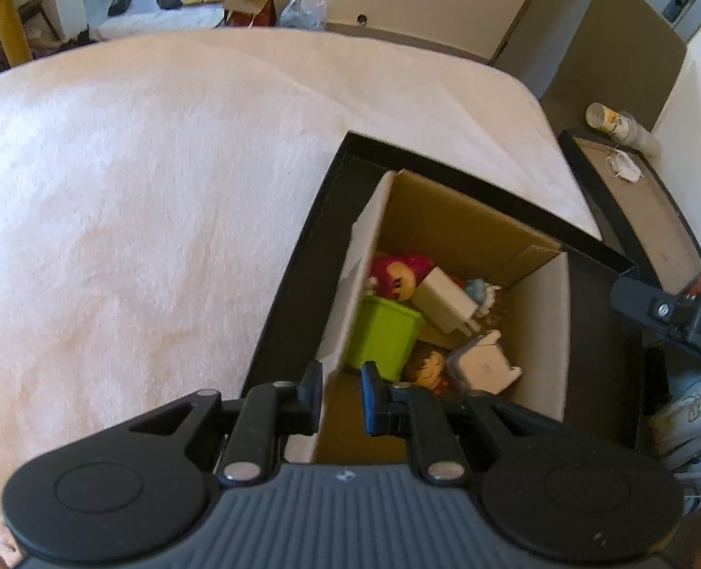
Input: Camera distance of point 140,97, in centimeters? Digits only.
Output: 32.0
Input: Work out how far point 580,319 is from the camera's viewpoint. Give it in centimeters. Digits only.
Output: 31.5
Input: How far does point 230,411 lie from the point of view of this shot, in centimeters? Digits only.
Output: 8.9
Input: What's the z-distance of point 547,114 from the camera, in centimeters? Digits only.
Output: 55.4
Input: Estimate depth: point 306,186. Give it in centimeters. Digits only.
Output: 31.1
Input: Estimate, in the real 3D scene, the distance from point 580,319 to point 547,114. Give it in centimeters. Digits only.
Output: 47.0
Input: How far from the camera would you say point 458,146 is, in centimeters? Digits only.
Output: 37.7
Input: Let me know whether point 244,355 is farther from the camera than 20 cm. (Y/N)
Output: Y.
